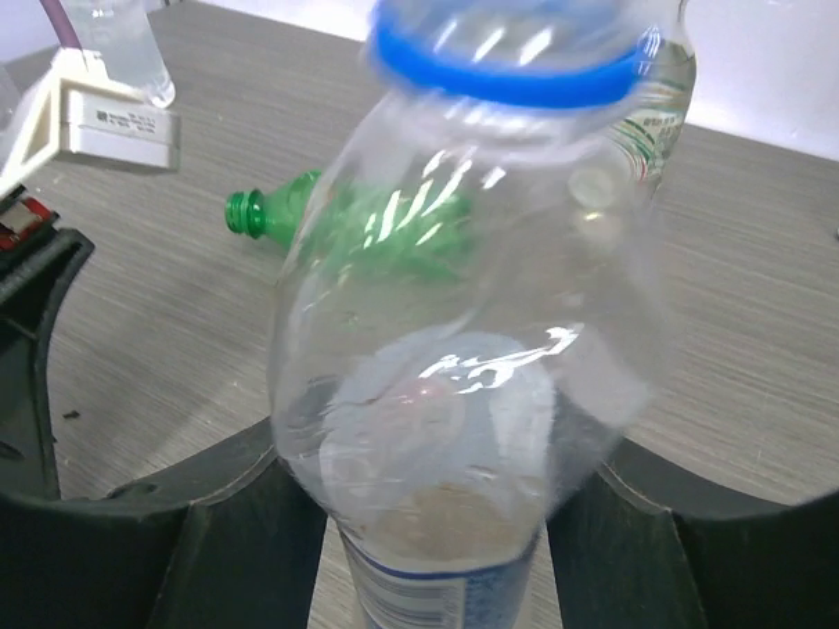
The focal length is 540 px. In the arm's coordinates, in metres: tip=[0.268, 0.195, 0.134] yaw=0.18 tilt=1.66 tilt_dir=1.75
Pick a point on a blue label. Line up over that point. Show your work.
Blue label: at (425, 617)
Where the gripper would land: (434, 567)
Gap right in the image ≈ -0.001 m
Gap up in the image ≈ -0.060 m
Image right, in the arm's axes = (cos(yaw), sin(yaw)) = (cos(0.18), sin(0.18)) = (0.984, 0.179)
Image up, in the arm's axes = (-sin(yaw), cos(yaw)) = (-0.179, 0.984)
Move = gap right * image right + gap up * image up = -0.001 * (0.984, 0.179) + (-0.060) * (-0.179, 0.984) = (0.010, -0.059) m
Target = tip + move = (0.268, 0.195) + (0.010, -0.059) = (0.278, 0.136) m
Length of the move = sqrt(0.010^2 + (-0.059)^2) = 0.060 m
Already lined up (within 0.02 m)? 0.060 >= 0.02, so no
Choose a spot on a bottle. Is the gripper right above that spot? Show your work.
Bottle: at (438, 498)
Where the gripper would land: (434, 567)
Gap right in the image ≈ 0.001 m
Gap up in the image ≈ -0.049 m, after correcting for the viewing angle (in raw pixels, the point is above the landing spot)
Image right, in the arm's axes = (cos(yaw), sin(yaw)) = (cos(0.18), sin(0.18)) = (0.984, 0.179)
Image up, in the arm's axes = (-sin(yaw), cos(yaw)) = (-0.179, 0.984)
Move = gap right * image right + gap up * image up = 0.001 * (0.984, 0.179) + (-0.049) * (-0.179, 0.984) = (0.010, -0.048) m
Target = tip + move = (0.268, 0.195) + (0.010, -0.048) = (0.278, 0.147) m
Length of the move = sqrt(0.010^2 + (-0.048)^2) = 0.049 m
Lined up (within 0.02 m)? 0.049 >= 0.02, so no
